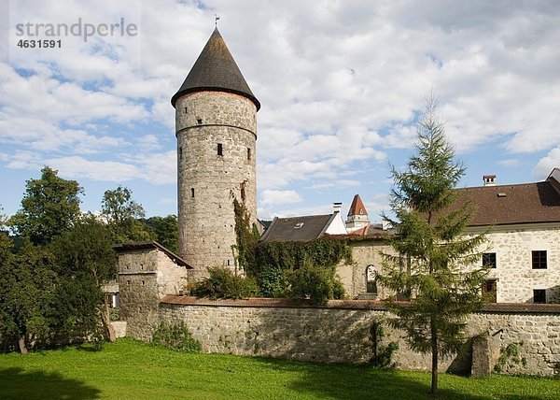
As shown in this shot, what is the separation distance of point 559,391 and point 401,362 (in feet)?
15.9

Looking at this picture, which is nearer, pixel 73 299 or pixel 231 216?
pixel 73 299

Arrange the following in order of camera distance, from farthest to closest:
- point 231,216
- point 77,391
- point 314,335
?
point 231,216, point 314,335, point 77,391

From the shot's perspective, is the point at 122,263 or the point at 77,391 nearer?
the point at 77,391

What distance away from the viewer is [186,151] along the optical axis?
80.5 ft

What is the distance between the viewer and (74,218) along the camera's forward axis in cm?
3697

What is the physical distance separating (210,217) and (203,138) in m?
4.48

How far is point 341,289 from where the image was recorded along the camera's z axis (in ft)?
61.6

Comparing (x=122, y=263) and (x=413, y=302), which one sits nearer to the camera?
(x=413, y=302)

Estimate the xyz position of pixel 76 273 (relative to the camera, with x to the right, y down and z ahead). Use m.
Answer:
(-9.45, 3.40, 19.72)

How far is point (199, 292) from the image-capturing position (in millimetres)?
19781

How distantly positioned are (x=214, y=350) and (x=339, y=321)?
19.2ft

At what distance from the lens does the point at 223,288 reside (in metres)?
18.7

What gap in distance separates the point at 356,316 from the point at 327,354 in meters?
1.92

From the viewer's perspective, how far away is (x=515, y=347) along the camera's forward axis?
1420 cm

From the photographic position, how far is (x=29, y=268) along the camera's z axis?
1881 cm

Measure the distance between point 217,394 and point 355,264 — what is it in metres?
12.4

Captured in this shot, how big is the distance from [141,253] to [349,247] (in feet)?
35.7

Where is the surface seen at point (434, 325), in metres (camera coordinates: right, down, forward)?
(4.35, 3.53, 11.97)

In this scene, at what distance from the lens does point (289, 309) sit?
56.8 feet

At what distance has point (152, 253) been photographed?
2120 centimetres

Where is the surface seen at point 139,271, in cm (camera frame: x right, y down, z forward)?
(-718, 365, 2175)

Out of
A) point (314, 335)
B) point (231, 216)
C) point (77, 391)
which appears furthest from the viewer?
point (231, 216)
